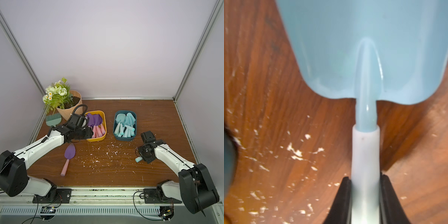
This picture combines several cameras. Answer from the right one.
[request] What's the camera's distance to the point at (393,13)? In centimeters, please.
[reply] About 5.8 centimeters
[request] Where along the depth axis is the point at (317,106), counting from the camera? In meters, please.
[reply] About 0.095 meters
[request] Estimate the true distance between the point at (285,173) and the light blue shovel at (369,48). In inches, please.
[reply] About 5.4 inches
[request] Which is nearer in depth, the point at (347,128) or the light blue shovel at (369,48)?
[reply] The light blue shovel at (369,48)
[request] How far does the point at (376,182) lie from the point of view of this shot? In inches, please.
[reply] About 3.0 inches
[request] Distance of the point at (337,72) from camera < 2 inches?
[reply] No
